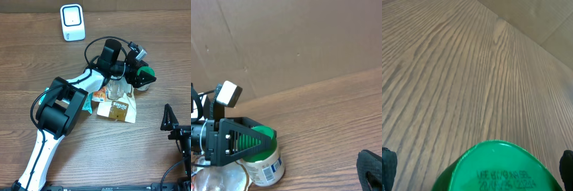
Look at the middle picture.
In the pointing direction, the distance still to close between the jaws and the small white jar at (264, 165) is 13.1 cm.
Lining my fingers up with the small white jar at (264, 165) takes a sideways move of 1.8 cm to the left.
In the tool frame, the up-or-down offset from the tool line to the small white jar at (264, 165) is 14.6 cm down.
